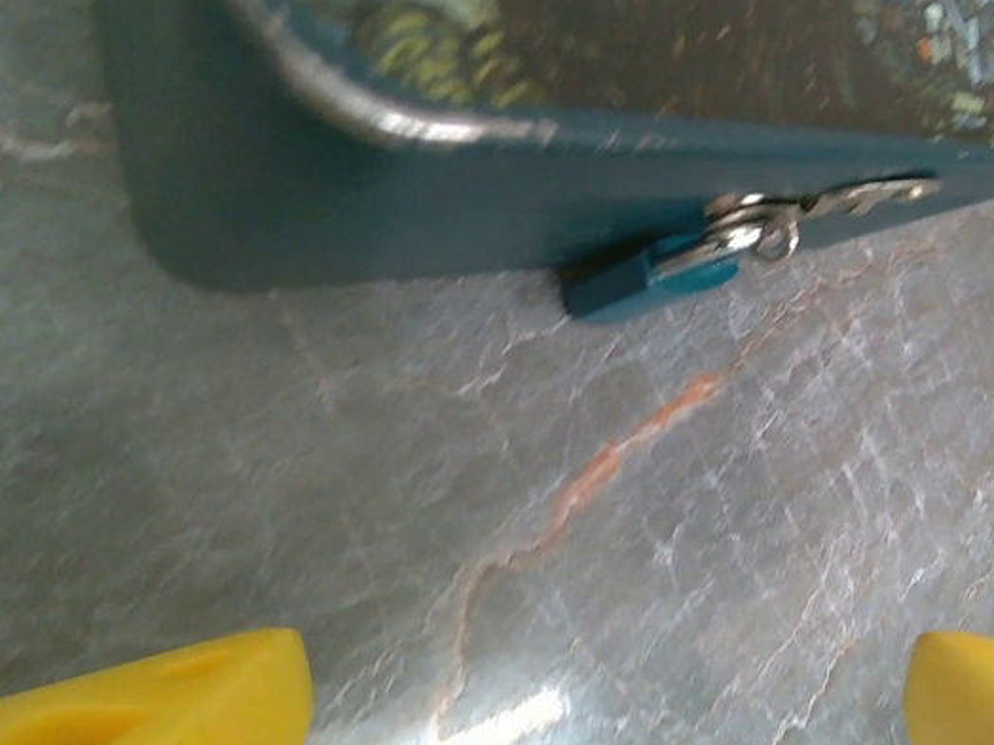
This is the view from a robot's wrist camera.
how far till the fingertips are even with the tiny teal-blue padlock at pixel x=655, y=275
Approx. 2.1 in
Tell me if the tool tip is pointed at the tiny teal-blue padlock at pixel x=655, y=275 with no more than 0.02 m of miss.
No
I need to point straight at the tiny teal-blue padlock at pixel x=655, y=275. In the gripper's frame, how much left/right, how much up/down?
0.3 in right and 1.3 in up
